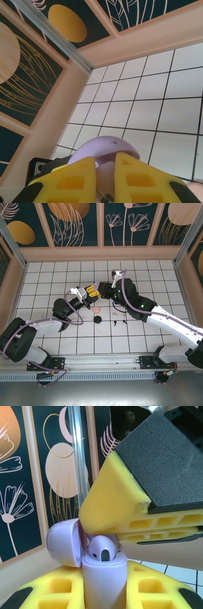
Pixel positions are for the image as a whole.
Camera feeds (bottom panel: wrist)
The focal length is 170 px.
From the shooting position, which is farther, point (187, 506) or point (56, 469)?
point (56, 469)

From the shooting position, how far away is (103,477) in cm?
7.8

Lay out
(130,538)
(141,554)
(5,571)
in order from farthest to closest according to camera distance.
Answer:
1. (141,554)
2. (5,571)
3. (130,538)

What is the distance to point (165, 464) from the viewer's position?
6.9cm

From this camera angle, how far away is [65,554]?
0.240 feet

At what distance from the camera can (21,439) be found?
58.5 centimetres

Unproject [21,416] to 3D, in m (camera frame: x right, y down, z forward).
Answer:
(-0.283, -0.320, 0.585)

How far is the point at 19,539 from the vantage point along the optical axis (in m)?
0.580

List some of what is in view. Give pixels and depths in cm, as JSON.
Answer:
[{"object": "tiny lilac earbud", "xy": [102, 551], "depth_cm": 7.0}]

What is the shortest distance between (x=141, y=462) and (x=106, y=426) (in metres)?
0.757

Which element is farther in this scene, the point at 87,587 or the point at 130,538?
the point at 130,538

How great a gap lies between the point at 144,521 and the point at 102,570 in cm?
3.0

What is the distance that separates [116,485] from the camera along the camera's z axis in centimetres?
7.3

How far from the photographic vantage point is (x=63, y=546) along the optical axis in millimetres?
73

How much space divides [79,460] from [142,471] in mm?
796

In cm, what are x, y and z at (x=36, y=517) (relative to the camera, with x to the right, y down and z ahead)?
(-24.9, 3.6, 64.0)

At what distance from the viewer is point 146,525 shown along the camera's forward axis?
80mm

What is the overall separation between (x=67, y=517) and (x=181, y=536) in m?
0.721
